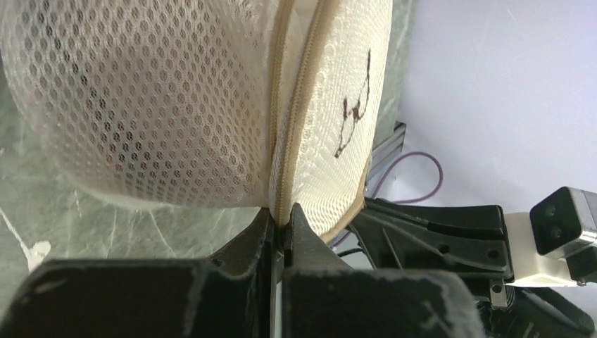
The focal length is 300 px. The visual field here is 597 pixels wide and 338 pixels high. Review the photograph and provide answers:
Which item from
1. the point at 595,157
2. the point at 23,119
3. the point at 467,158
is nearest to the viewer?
the point at 23,119

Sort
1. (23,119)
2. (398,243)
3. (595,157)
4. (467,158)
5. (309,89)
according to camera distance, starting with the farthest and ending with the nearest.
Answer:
(467,158) → (595,157) → (398,243) → (23,119) → (309,89)

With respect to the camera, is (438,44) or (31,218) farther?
(438,44)

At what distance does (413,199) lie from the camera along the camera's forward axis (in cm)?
75.3

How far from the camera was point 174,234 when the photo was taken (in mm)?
284

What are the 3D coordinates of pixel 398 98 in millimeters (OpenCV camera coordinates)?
(203, -146, 607)

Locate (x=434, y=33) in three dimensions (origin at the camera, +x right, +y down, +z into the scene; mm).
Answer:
(257, -260, 569)

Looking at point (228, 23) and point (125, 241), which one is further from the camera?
point (125, 241)

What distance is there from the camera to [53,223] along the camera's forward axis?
0.201 metres

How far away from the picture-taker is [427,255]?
23.1 cm

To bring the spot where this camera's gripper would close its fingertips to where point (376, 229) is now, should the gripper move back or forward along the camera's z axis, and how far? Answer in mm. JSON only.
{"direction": "forward", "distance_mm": 90}

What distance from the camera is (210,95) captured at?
126 mm

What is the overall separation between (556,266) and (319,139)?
208 millimetres

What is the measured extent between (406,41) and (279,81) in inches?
20.10

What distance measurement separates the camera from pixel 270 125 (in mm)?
122

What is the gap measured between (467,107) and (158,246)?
0.589 meters

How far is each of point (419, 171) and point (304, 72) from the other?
2.179ft

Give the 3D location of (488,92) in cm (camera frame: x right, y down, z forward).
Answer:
(35.2, -14.4, 55.5)

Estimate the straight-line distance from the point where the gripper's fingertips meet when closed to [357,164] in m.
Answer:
0.065

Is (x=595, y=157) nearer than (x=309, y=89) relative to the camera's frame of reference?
No

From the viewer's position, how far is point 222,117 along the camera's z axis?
0.423 feet

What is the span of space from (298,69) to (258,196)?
5.7 centimetres

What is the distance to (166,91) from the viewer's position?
12.3 centimetres

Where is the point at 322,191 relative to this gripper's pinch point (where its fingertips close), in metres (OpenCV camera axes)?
(0.019, -0.006, 0.011)

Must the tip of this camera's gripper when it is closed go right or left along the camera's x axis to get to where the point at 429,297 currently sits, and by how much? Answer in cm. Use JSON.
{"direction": "right", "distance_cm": 2.0}

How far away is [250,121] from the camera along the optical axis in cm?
12.7
